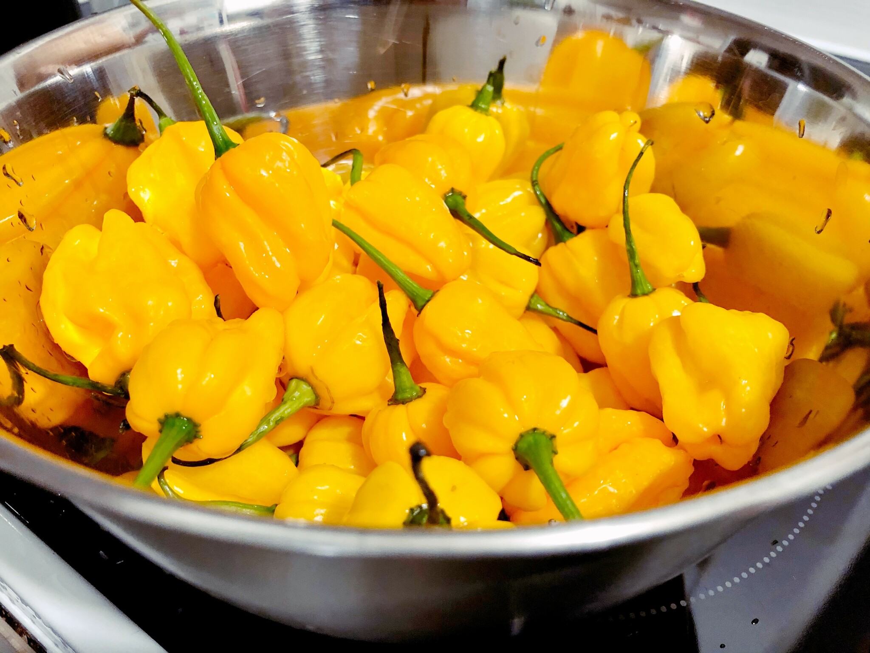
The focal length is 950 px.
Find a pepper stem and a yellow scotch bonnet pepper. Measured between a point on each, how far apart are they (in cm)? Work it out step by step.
Pepper stem: at (631, 245), depth ≈ 28.8 cm
Yellow scotch bonnet pepper: at (718, 379), depth ≈ 26.8 cm
Gap across the image ≈ 4.4 cm
Depth gap = 28.8 − 26.8 = 2.0 cm
Distance = √(gap across the image² + depth gap²) = √(4.4² + 2.0²) = 4.8 cm
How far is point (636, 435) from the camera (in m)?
0.273
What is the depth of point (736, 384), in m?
0.264
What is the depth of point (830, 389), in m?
0.262
